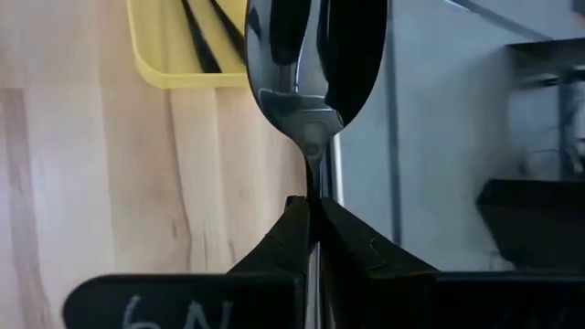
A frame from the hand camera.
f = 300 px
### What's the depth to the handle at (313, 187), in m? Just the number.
0.104

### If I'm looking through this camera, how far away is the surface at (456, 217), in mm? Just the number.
1878

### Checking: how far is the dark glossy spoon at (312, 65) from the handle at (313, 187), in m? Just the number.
0.042

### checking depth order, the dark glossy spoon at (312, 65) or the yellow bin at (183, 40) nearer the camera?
dark glossy spoon

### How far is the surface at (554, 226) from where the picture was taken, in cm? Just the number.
166.6

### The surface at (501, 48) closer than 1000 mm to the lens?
no

